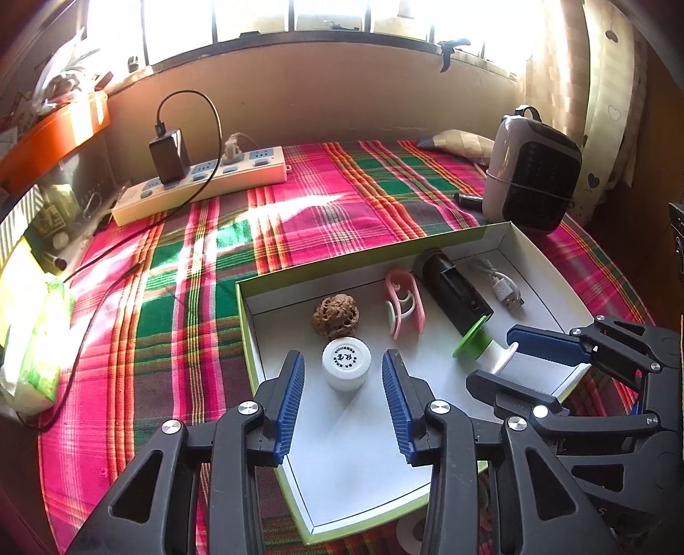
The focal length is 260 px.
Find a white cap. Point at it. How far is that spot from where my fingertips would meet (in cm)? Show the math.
Where the fingertips would meet: at (341, 358), depth: about 13.1 cm
White cap: at (345, 355), depth: about 14.1 cm
Ahead = object depth - fingertip depth = 14.1 - 13.1 = 1.0 cm
Right of the fingertips: about 0.2 cm
Down from the fingertips: about 0.1 cm
Total distance = sqrt(ahead^2 + right^2 + down^2) = sqrt(1.0^2 + 0.2^2 + 0.1^2) = 1.0 cm
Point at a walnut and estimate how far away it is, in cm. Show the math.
Pixel: (336, 315)
Edges: (330, 297), (338, 337)
Size in the image = sqrt((338 - 330)^2 + (337 - 297)^2) = 41 px
Real size: about 2.5 cm
Depth = focal length * real size / size in the image = 260 * 2.5 / 41 = 15.9 cm
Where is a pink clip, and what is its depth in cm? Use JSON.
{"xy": [402, 297], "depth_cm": 17.5}
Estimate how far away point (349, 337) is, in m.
0.148
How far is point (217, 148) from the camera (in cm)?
40.8
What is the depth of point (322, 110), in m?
0.413
